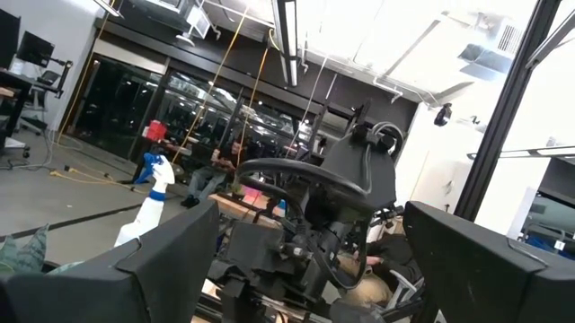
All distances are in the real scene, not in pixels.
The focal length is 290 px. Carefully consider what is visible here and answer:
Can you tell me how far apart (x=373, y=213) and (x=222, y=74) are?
5.091 metres

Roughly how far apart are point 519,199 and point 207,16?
5335mm

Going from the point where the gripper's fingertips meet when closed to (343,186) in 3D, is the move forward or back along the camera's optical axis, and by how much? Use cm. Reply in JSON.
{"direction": "forward", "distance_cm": 11.1}

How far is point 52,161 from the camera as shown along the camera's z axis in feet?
12.613

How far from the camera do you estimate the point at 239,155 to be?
476.8 cm

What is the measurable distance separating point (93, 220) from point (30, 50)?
2.305 m

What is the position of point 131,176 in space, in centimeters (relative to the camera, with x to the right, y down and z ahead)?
(-248.0, 18.8, 454.8)

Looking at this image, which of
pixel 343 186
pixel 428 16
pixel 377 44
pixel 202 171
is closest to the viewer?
pixel 343 186

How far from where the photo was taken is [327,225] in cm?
27.5

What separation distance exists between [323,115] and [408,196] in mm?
2006

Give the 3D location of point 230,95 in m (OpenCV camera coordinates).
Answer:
(-0.998, -1.168, 4.932)

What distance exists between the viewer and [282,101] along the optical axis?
4970 millimetres

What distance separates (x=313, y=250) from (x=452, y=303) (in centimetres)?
17.1

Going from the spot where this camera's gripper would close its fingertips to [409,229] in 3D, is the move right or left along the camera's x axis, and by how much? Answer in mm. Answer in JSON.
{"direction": "right", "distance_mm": 33}

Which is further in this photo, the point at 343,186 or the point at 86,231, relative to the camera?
the point at 86,231

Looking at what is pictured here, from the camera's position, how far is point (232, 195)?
221.0 cm

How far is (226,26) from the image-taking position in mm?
4892

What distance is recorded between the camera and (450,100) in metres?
4.482

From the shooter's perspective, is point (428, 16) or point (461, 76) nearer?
point (428, 16)

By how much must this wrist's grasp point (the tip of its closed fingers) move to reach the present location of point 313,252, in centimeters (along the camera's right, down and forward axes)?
(1.0, 5.6, 13.7)

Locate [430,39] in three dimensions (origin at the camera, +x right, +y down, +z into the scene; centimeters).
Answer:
(161.5, -143.3, 329.2)

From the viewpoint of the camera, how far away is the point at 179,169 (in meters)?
4.667

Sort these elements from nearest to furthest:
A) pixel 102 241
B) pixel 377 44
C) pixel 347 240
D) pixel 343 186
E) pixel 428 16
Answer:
1. pixel 343 186
2. pixel 347 240
3. pixel 102 241
4. pixel 428 16
5. pixel 377 44

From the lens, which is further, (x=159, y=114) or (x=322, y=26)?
(x=159, y=114)

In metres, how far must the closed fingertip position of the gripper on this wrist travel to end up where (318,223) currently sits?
0.163

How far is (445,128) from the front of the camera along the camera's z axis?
15.650 ft

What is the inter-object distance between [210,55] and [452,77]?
375.8 centimetres
